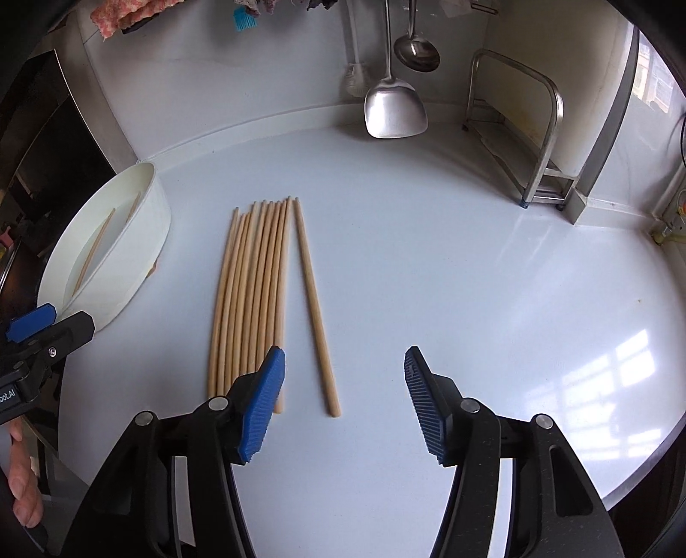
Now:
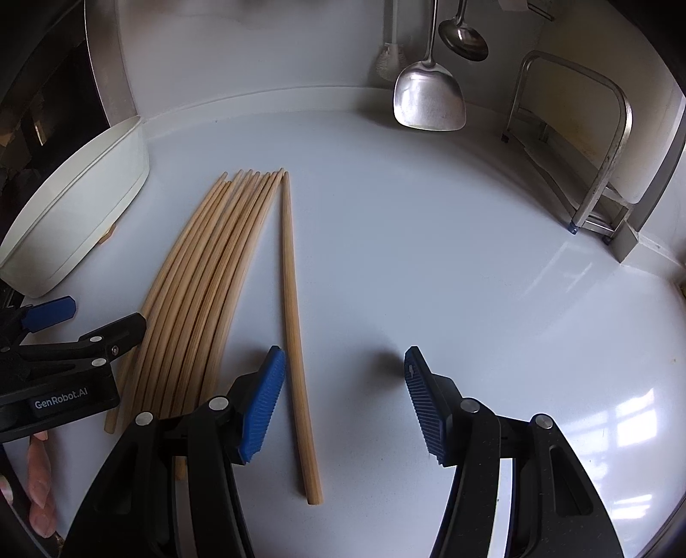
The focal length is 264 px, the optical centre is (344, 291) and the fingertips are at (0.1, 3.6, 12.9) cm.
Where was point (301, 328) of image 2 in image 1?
[326, 336]
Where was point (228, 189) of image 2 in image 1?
[250, 220]
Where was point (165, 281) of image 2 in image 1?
[224, 306]
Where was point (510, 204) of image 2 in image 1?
[470, 193]
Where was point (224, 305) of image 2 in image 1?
[275, 323]
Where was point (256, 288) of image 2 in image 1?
[292, 306]
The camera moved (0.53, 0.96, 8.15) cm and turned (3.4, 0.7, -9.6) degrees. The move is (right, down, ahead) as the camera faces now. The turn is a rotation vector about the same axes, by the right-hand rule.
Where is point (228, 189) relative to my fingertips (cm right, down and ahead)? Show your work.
In image 1: (250, 220)
Lens distortion: too large to triangulate
Depth by eye ≈ 20.7 cm
Right of the camera ≈ -10.4 cm
Down from the camera ≈ -9.2 cm
From the fingertips = (right, down, depth) − fingertips = (-10.4, -9.2, 20.7) − (0.1, 3.6, 12.9) = (-10.5, -12.8, 7.8) cm
Would closing now pinch that exact spot? no
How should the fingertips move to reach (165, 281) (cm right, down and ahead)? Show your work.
In image 1: (224, 306)
Lens distortion: too large to triangulate
Depth by eye ≈ 15.1 cm
Right of the camera ≈ -12.3 cm
Down from the camera ≈ -0.7 cm
From the fingertips = (right, down, depth) − fingertips = (-12.3, -0.7, 15.1) − (0.1, 3.6, 12.9) = (-12.4, -4.3, 2.2) cm
Would closing now pinch that exact spot? no
